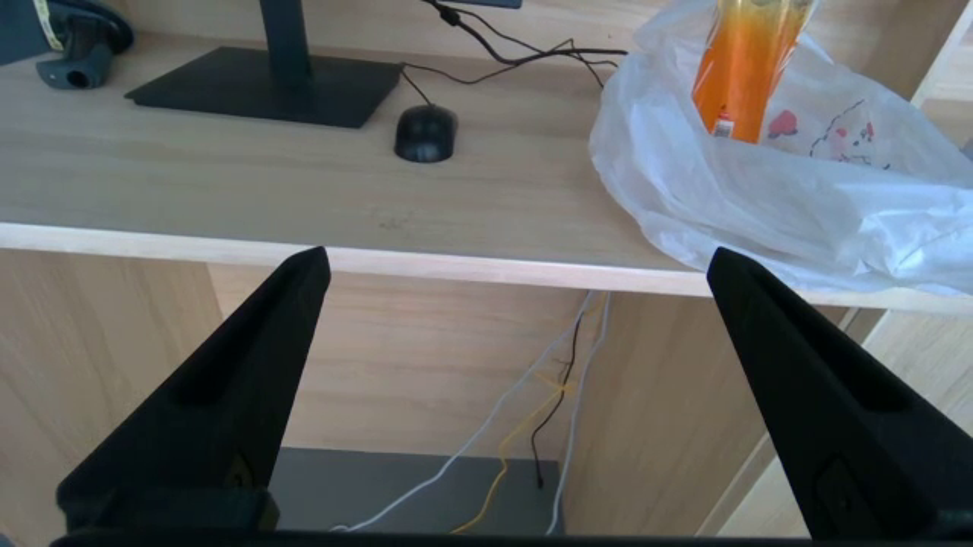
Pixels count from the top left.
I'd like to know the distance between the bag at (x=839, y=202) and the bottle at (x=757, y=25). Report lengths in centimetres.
20.2 centimeters
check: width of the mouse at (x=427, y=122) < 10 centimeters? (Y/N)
Y
